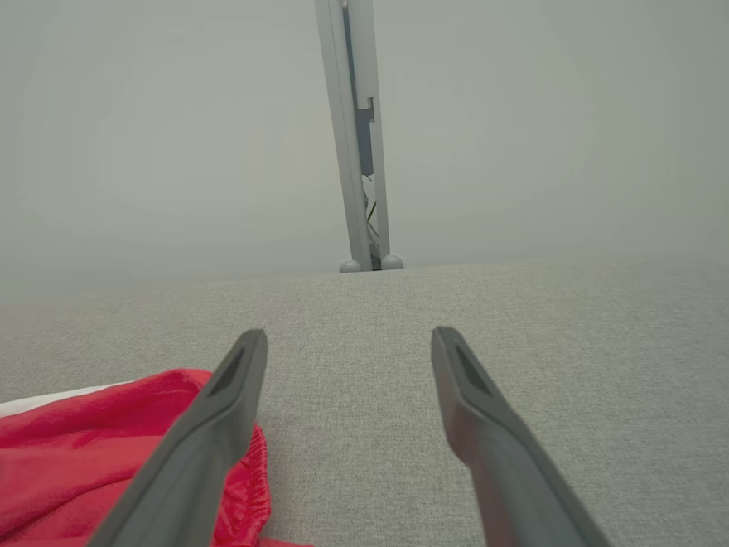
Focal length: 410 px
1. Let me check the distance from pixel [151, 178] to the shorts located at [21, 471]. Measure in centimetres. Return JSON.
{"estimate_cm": 59.7}
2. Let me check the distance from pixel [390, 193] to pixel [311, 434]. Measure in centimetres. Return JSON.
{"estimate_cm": 51.6}
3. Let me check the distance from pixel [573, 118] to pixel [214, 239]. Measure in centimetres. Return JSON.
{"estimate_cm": 61.0}
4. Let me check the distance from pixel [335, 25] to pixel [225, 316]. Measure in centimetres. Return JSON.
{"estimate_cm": 44.3}
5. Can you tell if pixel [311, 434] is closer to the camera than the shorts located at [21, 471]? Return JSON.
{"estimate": false}
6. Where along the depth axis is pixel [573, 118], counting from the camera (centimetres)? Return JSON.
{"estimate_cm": 62.7}
